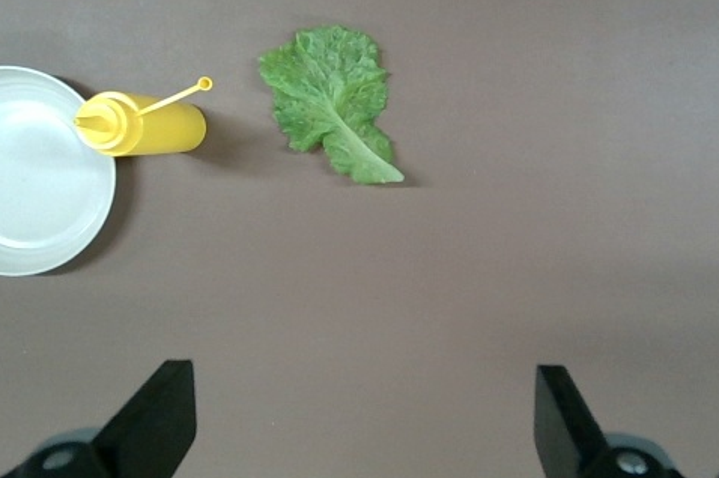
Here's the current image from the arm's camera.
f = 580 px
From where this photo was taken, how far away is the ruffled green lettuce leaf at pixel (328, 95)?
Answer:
54.2 cm
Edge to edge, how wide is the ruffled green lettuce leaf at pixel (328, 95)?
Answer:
10.9 cm
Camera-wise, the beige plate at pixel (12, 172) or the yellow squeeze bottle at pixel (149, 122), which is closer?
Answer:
The yellow squeeze bottle
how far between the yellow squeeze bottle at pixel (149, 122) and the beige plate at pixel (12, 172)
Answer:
22.8 cm
